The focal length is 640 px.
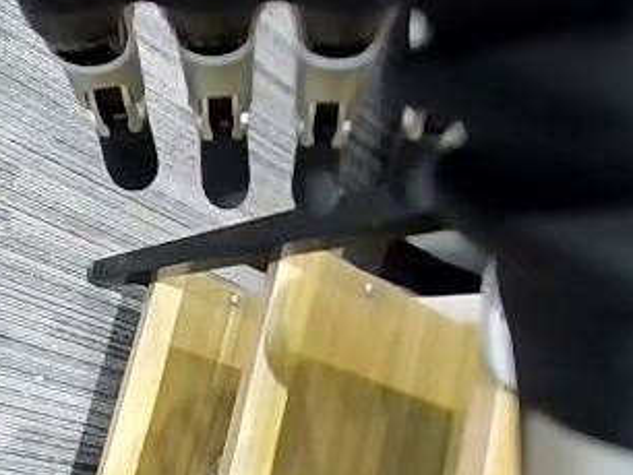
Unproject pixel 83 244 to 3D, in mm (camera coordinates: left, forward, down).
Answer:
(234, 659, 9)

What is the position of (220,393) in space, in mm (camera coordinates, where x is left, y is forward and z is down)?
(91, 605, 149)

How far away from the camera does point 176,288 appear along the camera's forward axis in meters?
0.601

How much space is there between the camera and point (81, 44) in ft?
0.409

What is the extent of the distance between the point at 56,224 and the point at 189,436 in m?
0.247

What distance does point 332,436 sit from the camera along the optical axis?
17.73 inches

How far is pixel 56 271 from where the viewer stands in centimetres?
64.0

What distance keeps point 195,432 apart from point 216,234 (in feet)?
0.699

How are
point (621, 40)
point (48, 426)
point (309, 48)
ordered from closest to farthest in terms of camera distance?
point (621, 40) → point (309, 48) → point (48, 426)

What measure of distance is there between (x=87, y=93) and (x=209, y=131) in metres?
0.032

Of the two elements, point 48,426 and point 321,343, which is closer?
point 321,343

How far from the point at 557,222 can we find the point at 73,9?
7.0 cm

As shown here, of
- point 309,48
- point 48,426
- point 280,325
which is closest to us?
point 309,48

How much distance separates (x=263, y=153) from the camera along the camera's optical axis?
2.664 ft

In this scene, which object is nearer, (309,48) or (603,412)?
(603,412)

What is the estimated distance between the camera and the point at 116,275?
2.028 feet

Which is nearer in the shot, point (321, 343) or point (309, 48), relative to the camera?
point (309, 48)

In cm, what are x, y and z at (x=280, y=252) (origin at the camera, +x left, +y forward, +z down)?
(2.3, 43.0, 1.1)

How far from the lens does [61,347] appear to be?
63.3 centimetres

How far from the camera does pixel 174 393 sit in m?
0.585

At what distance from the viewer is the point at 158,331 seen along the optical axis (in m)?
0.590

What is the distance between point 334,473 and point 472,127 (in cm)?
43.0

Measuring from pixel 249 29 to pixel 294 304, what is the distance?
1.045 feet
